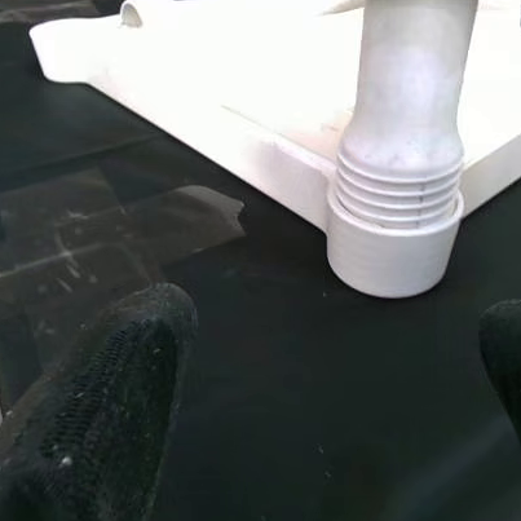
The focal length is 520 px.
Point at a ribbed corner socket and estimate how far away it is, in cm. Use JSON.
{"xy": [394, 217], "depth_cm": 17.1}
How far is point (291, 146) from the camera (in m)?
0.227
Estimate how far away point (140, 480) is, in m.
0.072
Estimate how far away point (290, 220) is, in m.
0.236
